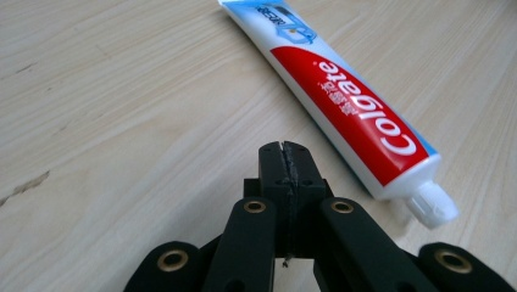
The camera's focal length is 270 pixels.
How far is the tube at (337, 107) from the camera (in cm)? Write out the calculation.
Physical size ≈ 3.6 cm
Opposite edges: (319, 126), (363, 82)
Size in pixels = √((363 − 319)² + (126 − 82)²) = 62 px
Distance = focal length × physical size ÷ size in pixels = 270 × 3.6 ÷ 62 = 15.7 cm
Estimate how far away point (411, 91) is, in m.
0.195
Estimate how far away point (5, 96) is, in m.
0.159
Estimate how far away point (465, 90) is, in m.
0.201
